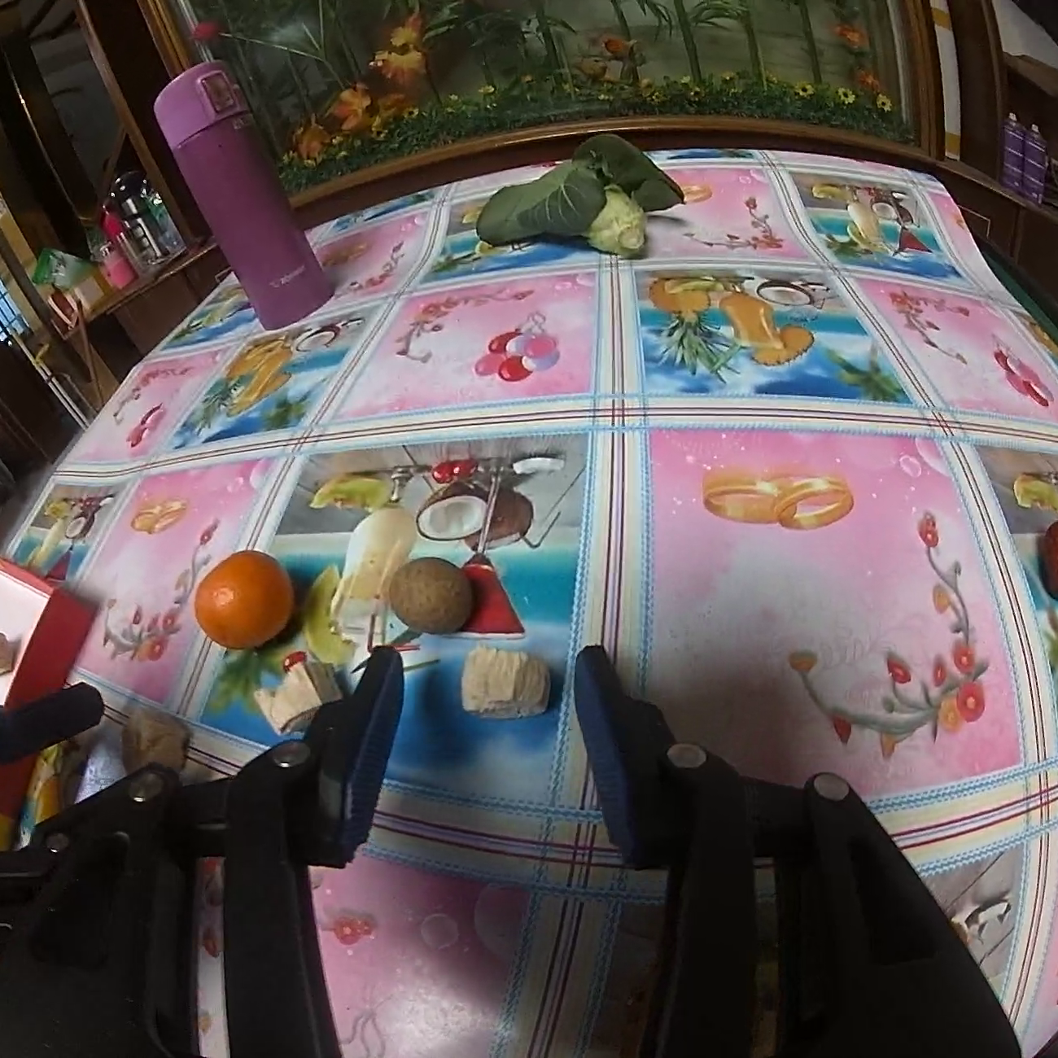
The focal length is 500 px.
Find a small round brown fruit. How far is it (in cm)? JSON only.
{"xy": [430, 592], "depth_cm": 13.6}
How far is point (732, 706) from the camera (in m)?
0.112
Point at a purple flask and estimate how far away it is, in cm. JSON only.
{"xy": [231, 177], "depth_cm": 24.5}
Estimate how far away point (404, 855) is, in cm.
11.0
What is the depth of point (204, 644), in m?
0.170
